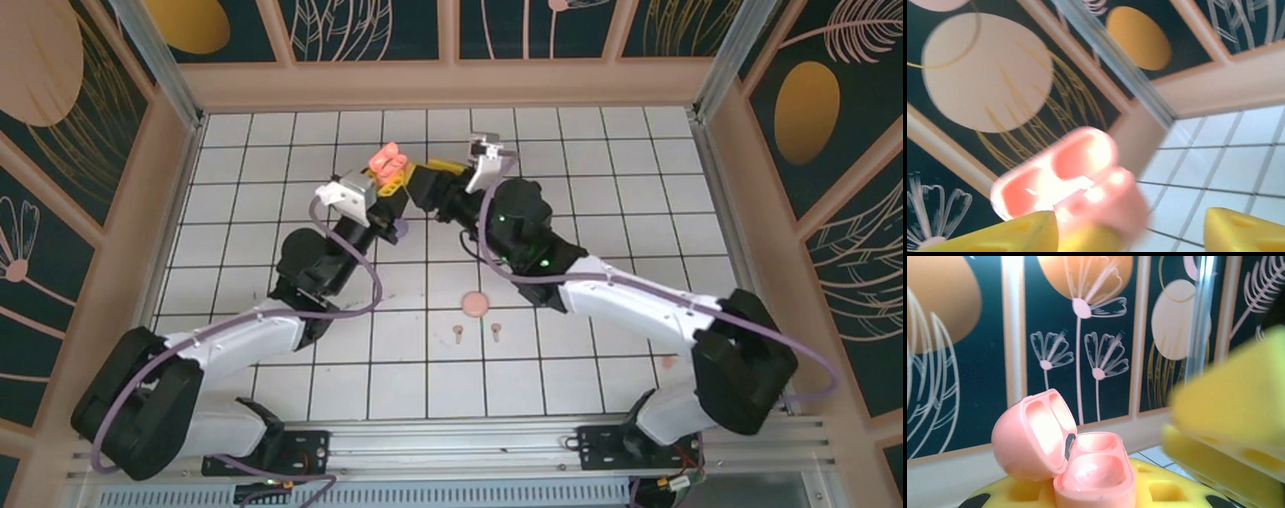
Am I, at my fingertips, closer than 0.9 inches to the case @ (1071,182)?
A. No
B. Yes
A.
